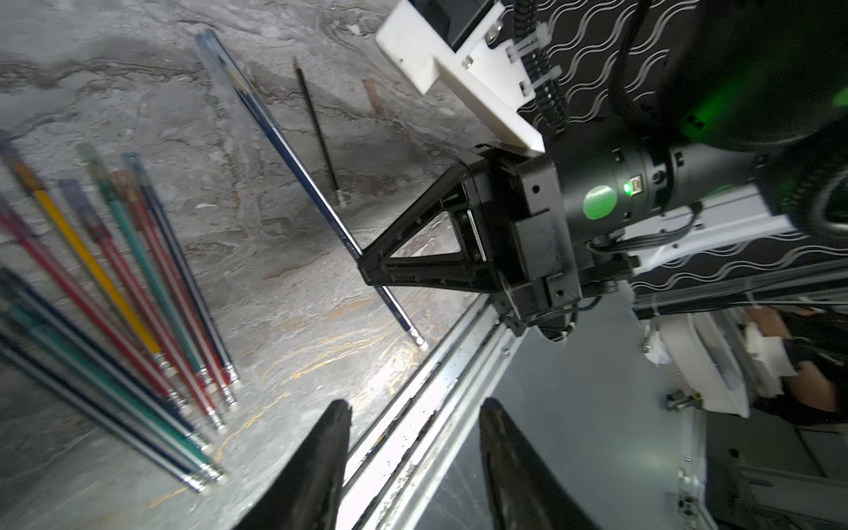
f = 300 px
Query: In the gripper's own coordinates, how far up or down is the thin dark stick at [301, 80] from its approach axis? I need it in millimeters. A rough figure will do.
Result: 98 millimeters up
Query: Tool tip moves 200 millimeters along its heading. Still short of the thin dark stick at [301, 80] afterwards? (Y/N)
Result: Y
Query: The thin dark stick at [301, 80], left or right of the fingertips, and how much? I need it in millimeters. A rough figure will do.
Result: 137 millimeters left
